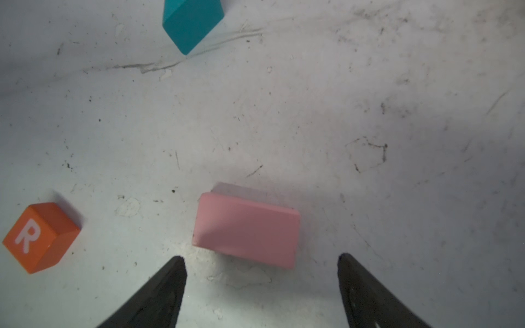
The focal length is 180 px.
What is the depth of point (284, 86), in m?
0.13
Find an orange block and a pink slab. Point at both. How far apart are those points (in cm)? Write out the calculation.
Orange block: pixel (41, 222), depth ≈ 11.7 cm
Pink slab: pixel (247, 229), depth ≈ 10.5 cm
Gap in the image plane ≈ 13.2 cm
Depth gap = 11.7 - 10.5 = 1.2 cm
Total distance = √(gap in the image plane² + depth gap²) = √(13.2² + 1.2²) = 13.3 cm
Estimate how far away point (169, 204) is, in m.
0.13
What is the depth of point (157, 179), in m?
0.13
